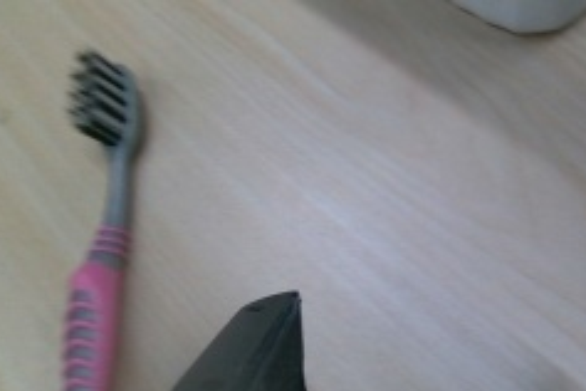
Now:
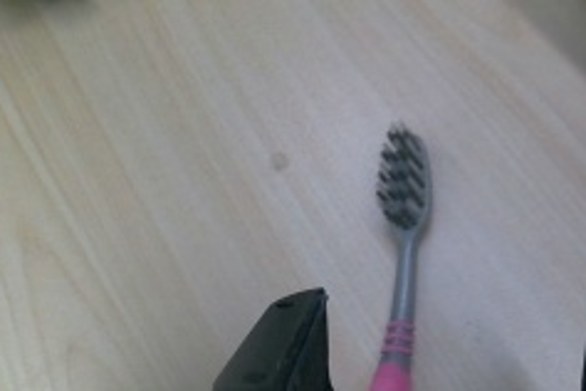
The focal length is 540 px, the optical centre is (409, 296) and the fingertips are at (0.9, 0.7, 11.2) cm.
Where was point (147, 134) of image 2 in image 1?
out of view
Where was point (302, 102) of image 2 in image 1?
[25, 62]
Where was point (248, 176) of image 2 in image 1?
out of view
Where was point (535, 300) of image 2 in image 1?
[247, 189]
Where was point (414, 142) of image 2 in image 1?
[109, 66]
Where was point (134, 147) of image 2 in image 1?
out of view
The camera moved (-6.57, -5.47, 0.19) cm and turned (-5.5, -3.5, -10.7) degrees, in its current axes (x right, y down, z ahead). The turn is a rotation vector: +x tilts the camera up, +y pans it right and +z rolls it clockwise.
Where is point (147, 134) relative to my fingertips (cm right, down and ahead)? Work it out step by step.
Same point in image 1: out of view, so can't triangulate
Depth by eye ≈ 17.8 cm
Right of the camera = (x − centre x) × depth ÷ focal length = (147 − 409) × 17.8 ÷ 540 = -8.6 cm
Down from the camera = (y − centre y) × depth ÷ focal length = (134 − 296) × 17.8 ÷ 540 = -5.3 cm
Offset = (right, down, depth) − fingertips = (-8.6, -5.3, 17.8) − (0.9, 0.7, 11.2) = (-9.5, -6.0, 6.6) cm
Would closing now pinch that exact spot? no
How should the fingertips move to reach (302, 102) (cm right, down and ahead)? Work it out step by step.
Same point in image 1: (25, 62)
Lens distortion: small
With the camera's turn undone = (25, 62) rotated by (5.5, 3.5, 10.7) degrees = (109, -58)
Disparity in x = 109 − 302 = -193 px
Pixels from centre = 109 − 409 = -300 px
Depth = (focal length × move right − pixels from centre × move ahead) ÷ disparity = (540 × (-6.57) − (-300) × 0.19) ÷ (-193) = (-3547.8 − (-57)) ÷ (-193) = -3490.8 ÷ (-193) = 18.1 cm
Right of the camera = (x − centre x) × depth ÷ focal length = (302 − 409) × 18.1 ÷ 540 = -3.6 cm
Down from the camera = (y − centre y) × depth ÷ focal length = (102 − 296) × 18.1 ÷ 540 = -6.5 cm
Offset = (right, down, depth) − fingertips = (-3.6, -6.5, 18.1) − (0.9, 0.7, 11.2) = (-4.5, -7.2, 6.9) cm
Would closing now pinch that exact spot? no
